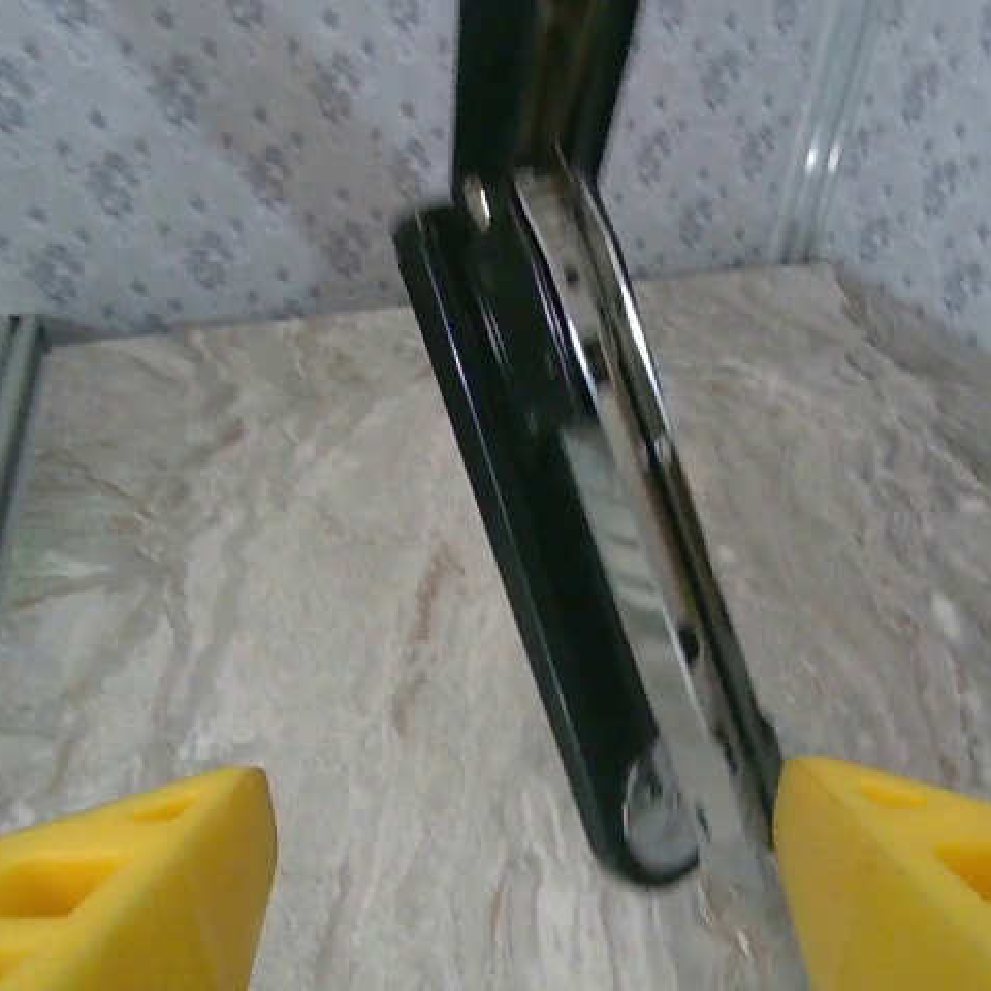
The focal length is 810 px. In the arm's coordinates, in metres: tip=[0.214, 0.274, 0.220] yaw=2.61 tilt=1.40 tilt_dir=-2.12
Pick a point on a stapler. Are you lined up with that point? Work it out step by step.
Stapler: at (577, 560)
Where the gripper would land if lowered straight down: below the picture
Gap right in the picture ≈ 0.011 m
Gap up in the picture ≈ 0.061 m
Picture right, in the arm's axes = (cos(yaw), sin(yaw)) = (cos(2.61), sin(2.61)) = (-0.862, 0.507)
Picture up, in the arm's axes = (-sin(yaw), cos(yaw)) = (-0.507, -0.862)
Move = gap right × picture right + gap up × picture up = 0.011 × (-0.862, 0.507) + 0.061 × (-0.507, -0.862) = (-0.040, -0.047) m
Target = tip + move = (0.214, 0.274) + (-0.040, -0.047) = (0.174, 0.227) m
Length of the move = √((-0.040)² + (-0.047)²) = 0.062 m
Lined up (within 0.02 m)? 0.062 ≥ 0.02, so no
